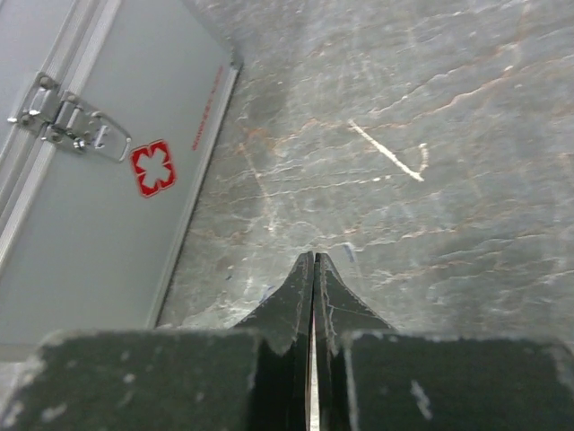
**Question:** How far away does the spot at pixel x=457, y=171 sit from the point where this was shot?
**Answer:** Somewhere near 0.217 meters.

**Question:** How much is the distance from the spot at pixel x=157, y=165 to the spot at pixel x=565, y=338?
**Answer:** Estimated: 0.254 meters.

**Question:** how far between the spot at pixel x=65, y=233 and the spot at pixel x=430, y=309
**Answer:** Around 0.201 meters.

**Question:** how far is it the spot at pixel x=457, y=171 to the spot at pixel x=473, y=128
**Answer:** 0.029 meters

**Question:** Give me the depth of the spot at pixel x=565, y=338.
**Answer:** That's 0.168 meters.

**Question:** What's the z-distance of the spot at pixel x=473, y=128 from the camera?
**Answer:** 0.221 meters, roughly.

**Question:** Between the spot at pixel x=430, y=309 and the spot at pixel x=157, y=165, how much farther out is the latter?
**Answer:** 0.069 meters, approximately.

